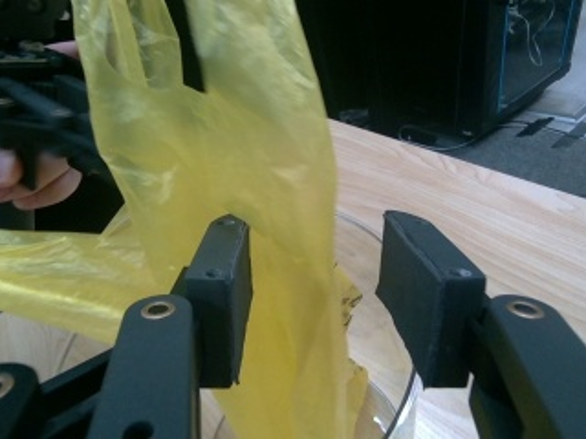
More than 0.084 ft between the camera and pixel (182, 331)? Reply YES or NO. YES.
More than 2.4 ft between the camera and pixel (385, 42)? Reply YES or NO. YES.
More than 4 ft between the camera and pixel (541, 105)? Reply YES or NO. YES.
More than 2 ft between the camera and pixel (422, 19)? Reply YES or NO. YES.
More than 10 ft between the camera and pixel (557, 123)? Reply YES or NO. NO.
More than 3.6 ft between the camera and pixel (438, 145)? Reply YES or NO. YES.
